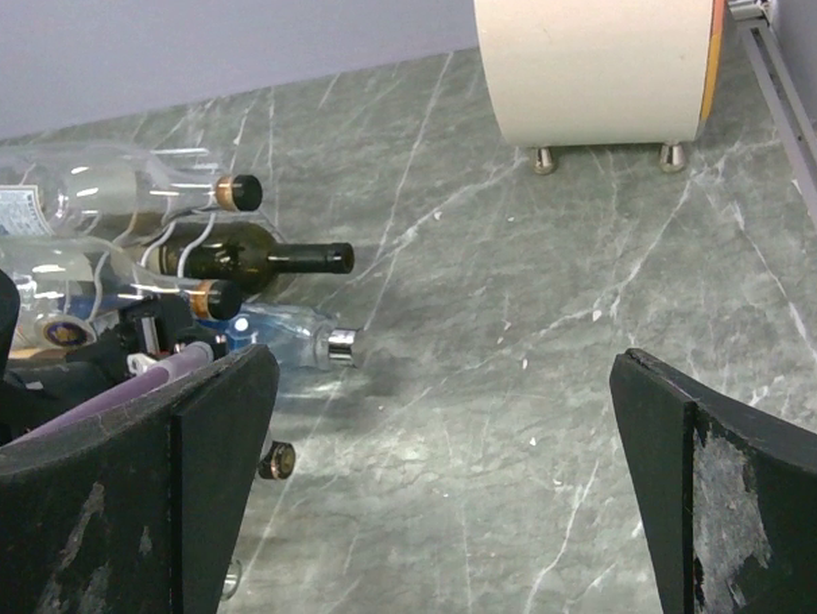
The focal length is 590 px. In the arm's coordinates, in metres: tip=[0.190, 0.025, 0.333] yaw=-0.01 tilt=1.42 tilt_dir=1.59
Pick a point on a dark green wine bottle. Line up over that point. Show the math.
Dark green wine bottle: at (237, 255)
Going straight down, the gripper lands at: (548, 542)
Gap right in the picture ≈ -0.266 m
Gap up in the picture ≈ 0.245 m
Picture right, in the arm's axes = (cos(yaw), sin(yaw)) = (cos(-0.01), sin(-0.01)) = (1.000, -0.010)
Picture up, in the arm's axes = (-sin(yaw), cos(yaw)) = (0.010, 1.000)
Move = gap right × picture right + gap up × picture up = -0.266 × (1.000, -0.010) + 0.245 × (0.010, 1.000) = (-0.264, 0.248) m
Target = tip + move = (0.190, 0.025) + (-0.264, 0.248) = (-0.074, 0.273) m
Distance to move = √((-0.264)² + 0.248²) = 0.362 m
Lined up to begin with (within 0.02 m)? 0.362 ≥ 0.02, so no
